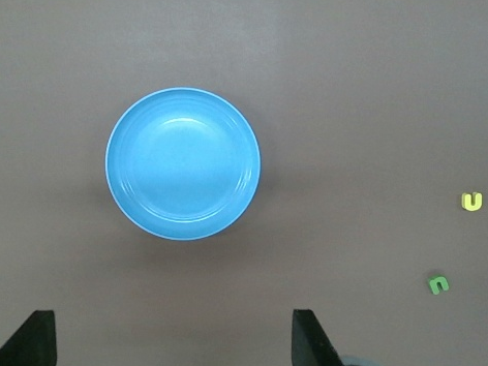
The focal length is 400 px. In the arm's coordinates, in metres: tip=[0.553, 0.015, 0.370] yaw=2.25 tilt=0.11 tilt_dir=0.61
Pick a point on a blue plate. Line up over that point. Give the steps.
Blue plate: pixel (182, 154)
Going straight down, the gripper lands at: (194, 160)
Error right in the picture ≈ -0.016 m
Error up in the picture ≈ 0.008 m
Picture right, in the arm's axes = (cos(yaw), sin(yaw)) = (cos(2.25), sin(2.25)) = (-0.628, 0.778)
Picture up, in the arm's axes = (-sin(yaw), cos(yaw)) = (-0.778, -0.628)
Move = error right × picture right + error up × picture up = -0.016 × (-0.628, 0.778) + 0.008 × (-0.778, -0.628) = (0.004, -0.017) m
Target = tip + move = (0.553, 0.015) + (0.004, -0.017) = (0.557, -0.002) m
Distance to move = √(0.004² + (-0.017)²) = 0.017 m
Lined up to begin with (within 0.02 m)? 0.017 < 0.02, so yes
